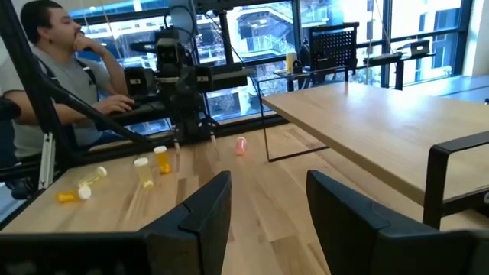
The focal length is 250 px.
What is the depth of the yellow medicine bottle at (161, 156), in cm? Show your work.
True span ≈ 6.1 cm
Edge pixels: (159, 147), (165, 172)
Span in pixels = sqrt((165 - 159)^2 + (172 - 147)^2) = 26 px
Depth = focal length * true span / span in pixels = 250 * 6.1 / 26 = 58.7 cm
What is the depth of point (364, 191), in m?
0.410
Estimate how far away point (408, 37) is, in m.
3.740
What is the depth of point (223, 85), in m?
1.126
